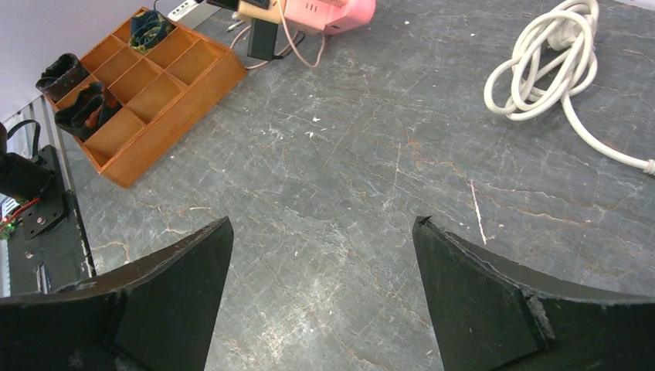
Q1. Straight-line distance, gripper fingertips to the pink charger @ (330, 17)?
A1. 38.2 cm

